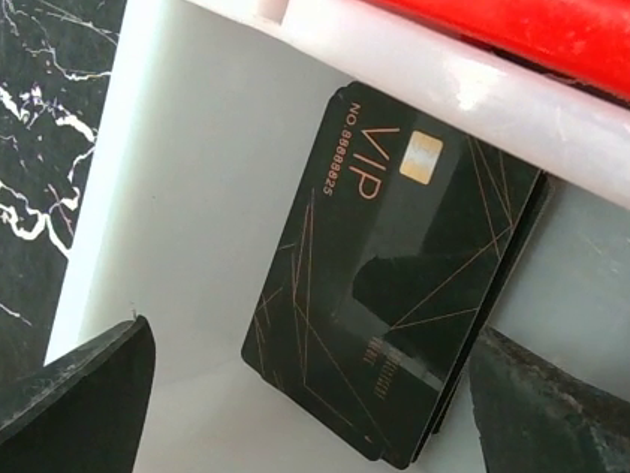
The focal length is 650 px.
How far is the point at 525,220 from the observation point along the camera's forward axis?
148 mm

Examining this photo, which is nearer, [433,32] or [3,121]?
[433,32]

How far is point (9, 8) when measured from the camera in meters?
0.28

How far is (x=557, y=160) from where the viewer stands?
0.08 metres

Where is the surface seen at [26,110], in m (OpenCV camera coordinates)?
(-0.126, -0.055, 0.284)

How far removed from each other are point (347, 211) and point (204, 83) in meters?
0.06

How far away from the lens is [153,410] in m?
0.16

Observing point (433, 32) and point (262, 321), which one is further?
point (262, 321)

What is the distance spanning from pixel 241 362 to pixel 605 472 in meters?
0.13

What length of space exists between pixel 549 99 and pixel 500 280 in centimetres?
8.0

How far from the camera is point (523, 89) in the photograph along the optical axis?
0.08 metres

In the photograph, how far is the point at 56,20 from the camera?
266 millimetres

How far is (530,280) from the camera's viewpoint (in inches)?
6.34

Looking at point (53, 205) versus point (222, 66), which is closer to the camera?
point (222, 66)

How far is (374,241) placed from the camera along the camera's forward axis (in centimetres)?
16.7

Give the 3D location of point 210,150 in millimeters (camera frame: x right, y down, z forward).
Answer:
(-23, -19, 145)

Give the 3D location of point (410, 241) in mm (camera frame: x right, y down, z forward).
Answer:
(24, 1, 162)

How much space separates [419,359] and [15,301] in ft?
0.72

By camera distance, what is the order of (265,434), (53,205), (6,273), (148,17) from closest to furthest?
1. (148,17)
2. (265,434)
3. (53,205)
4. (6,273)

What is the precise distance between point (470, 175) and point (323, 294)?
0.170ft

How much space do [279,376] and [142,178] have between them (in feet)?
0.26

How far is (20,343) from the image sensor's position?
306 millimetres

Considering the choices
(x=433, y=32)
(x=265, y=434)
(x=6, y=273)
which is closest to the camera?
(x=433, y=32)
